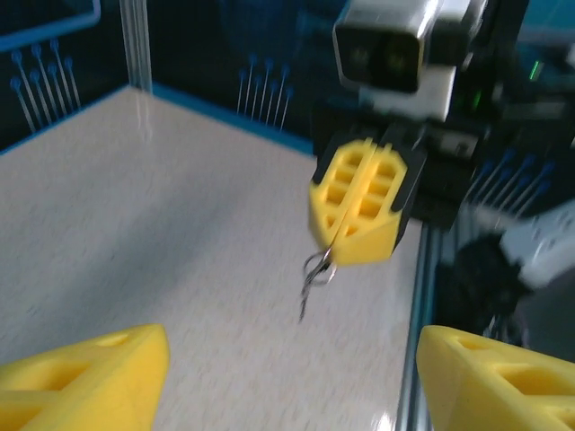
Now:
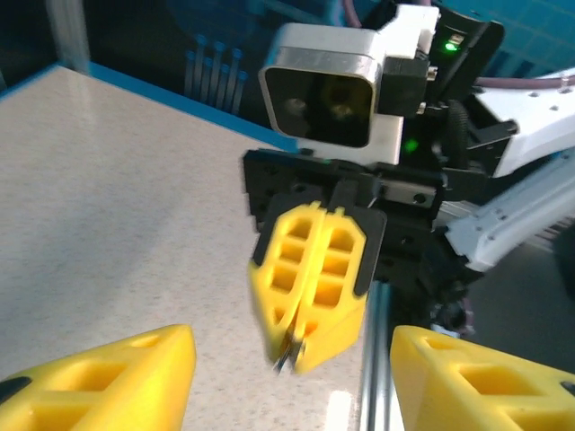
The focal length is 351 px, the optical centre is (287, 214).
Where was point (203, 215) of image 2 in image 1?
[246, 219]
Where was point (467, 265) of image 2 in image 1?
[519, 275]
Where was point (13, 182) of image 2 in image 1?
[79, 183]
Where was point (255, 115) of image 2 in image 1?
[302, 130]
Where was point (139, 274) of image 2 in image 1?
[182, 270]
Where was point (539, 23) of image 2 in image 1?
out of view
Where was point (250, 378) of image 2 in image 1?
[283, 380]
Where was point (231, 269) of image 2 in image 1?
[270, 272]
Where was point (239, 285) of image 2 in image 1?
[277, 287]
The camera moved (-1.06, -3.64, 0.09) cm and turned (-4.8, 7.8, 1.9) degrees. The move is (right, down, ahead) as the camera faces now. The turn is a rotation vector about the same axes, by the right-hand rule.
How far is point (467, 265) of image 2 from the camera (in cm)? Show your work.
Match in image 1: (519, 275)
Lens distortion: small
Without the rotation = (519, 275) rotated by (4.8, -7.8, -1.9) degrees = (455, 235)
Disparity in y = 235 - 265 = -30 px
Pixels from centre = 235 - 214 = 21 px
Depth = (focal length * move down - pixels from centre * move ahead) / disparity = (351 * (-3.64) - 21 * 0.09) / (-30) = (-1277.64 - 1.89) / (-30) = -1279.53 / (-30) = 42.7 cm
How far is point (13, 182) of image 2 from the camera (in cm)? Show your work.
Match in image 1: (79, 183)
Lens distortion: small
Without the rotation = (79, 183) rotated by (4.8, -7.8, -1.9) degrees = (4, 157)
Disparity in y = 157 - 182 = -25 px
Pixels from centre = 157 - 214 = -57 px
Depth = (focal length * move down - pixels from centre * move ahead) / disparity = (351 * (-3.64) - (-57) * 0.09) / (-25) = (-1277.64 - (-5.13)) / (-25) = -1272.51 / (-25) = 50.9 cm
